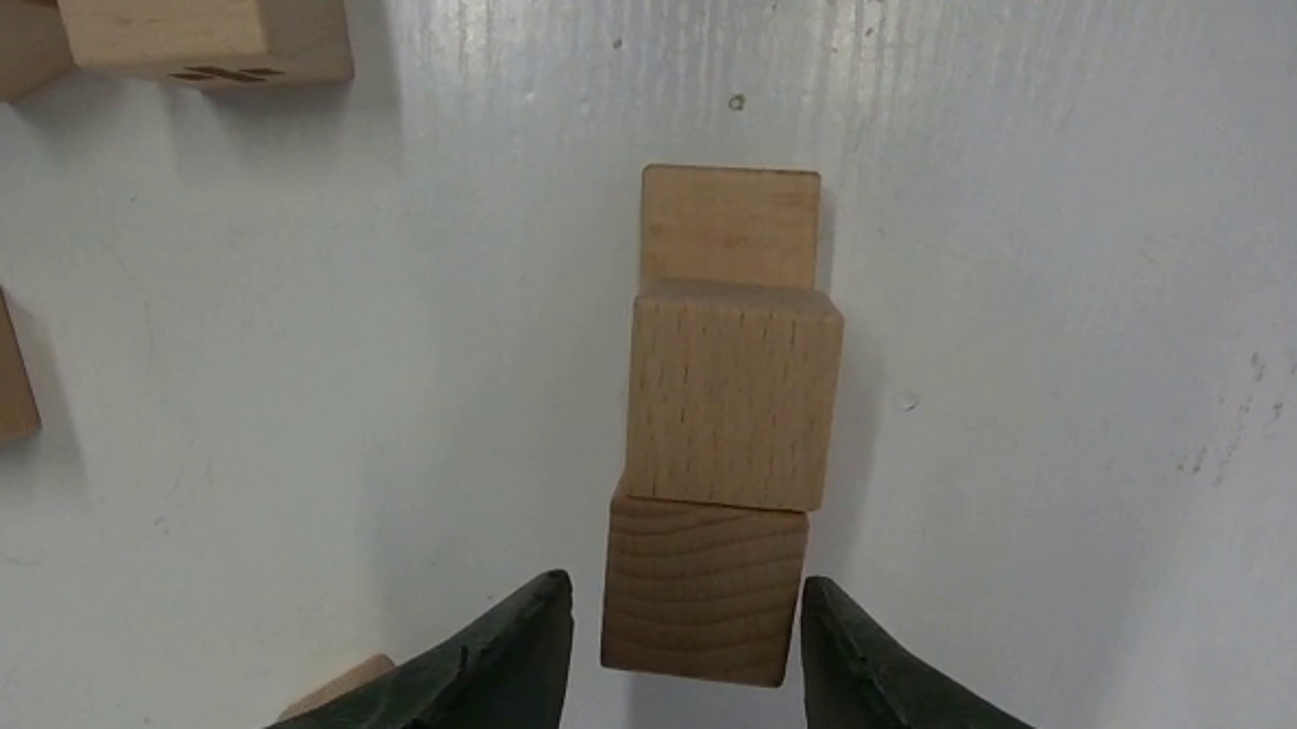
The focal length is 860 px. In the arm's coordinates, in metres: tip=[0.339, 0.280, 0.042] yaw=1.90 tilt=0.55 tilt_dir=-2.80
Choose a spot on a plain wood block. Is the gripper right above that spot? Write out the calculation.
Plain wood block: at (16, 394)
Spot straight below the gripper: (683, 593)
Offset right in the picture ~ -0.133 m
Offset up in the picture ~ 0.031 m
Picture right, in the arm's axes = (cos(yaw), sin(yaw)) = (cos(1.90), sin(1.90)) = (-0.323, 0.946)
Picture up, in the arm's axes = (-sin(yaw), cos(yaw)) = (-0.946, -0.323)
Move = offset right * picture right + offset up * picture up = -0.133 * (-0.323, 0.946) + 0.031 * (-0.946, -0.323) = (0.014, -0.136) m
New position = tip + move = (0.339, 0.280) + (0.014, -0.136) = (0.353, 0.144) m
Length of the move = sqrt(0.014**2 + (-0.136)**2) = 0.137 m
Lined up (within 0.02 m)? 0.137 >= 0.02, so no
